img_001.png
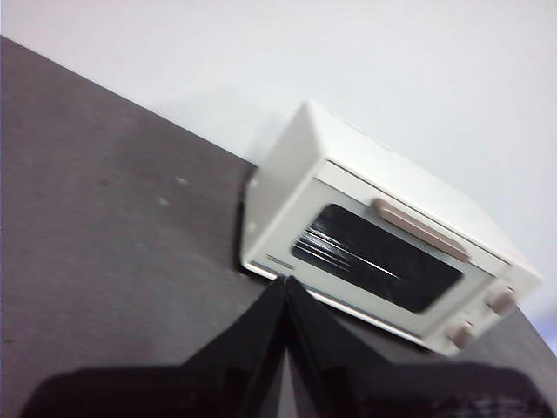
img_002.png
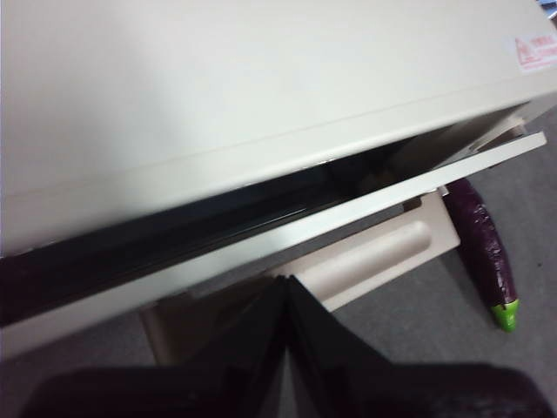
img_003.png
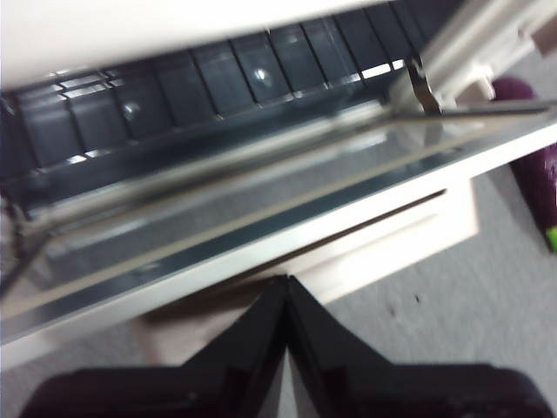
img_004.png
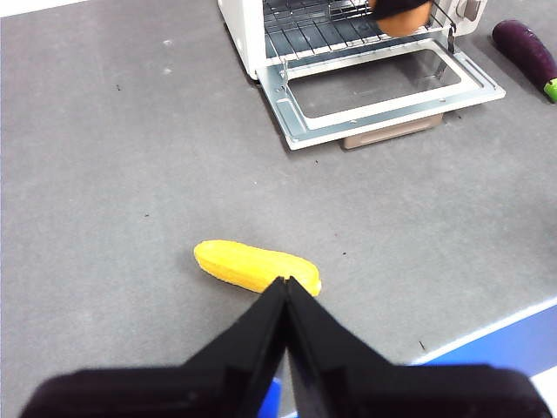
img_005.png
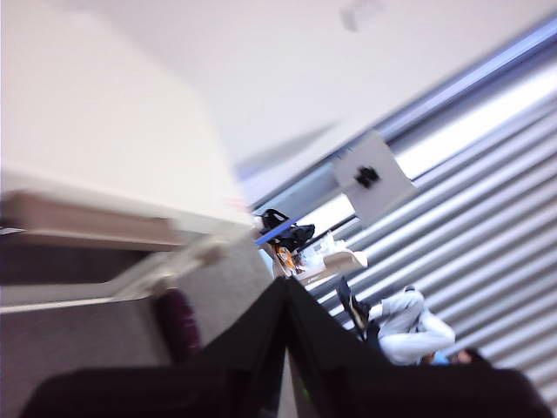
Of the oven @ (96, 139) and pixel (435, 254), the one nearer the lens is the oven @ (96, 139).
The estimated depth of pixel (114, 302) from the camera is 49 cm.
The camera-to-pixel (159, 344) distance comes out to 52 cm.
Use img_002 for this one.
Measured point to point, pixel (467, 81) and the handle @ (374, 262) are 9 cm apart.
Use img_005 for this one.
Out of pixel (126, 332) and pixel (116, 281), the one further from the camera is pixel (126, 332).
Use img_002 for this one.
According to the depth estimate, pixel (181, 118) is 12 cm from the camera.
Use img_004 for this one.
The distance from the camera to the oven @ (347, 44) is 56 cm.
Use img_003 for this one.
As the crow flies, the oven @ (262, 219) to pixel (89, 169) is 14 cm.
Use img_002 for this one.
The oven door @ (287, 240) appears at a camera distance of 13 cm.
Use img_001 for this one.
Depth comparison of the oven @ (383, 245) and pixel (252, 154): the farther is pixel (252, 154).
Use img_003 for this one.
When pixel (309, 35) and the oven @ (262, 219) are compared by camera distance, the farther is pixel (309, 35).
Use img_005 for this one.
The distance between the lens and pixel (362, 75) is 110 cm.
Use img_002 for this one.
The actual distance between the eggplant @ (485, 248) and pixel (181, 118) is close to 34 cm.
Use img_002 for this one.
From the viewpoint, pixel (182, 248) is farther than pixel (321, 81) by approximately 8 cm.
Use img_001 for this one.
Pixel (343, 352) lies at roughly 8 cm from the camera.
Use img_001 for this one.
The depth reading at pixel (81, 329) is 33 cm.
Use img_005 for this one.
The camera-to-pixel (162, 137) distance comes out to 39 cm.
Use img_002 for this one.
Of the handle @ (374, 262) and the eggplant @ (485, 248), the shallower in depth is the handle.
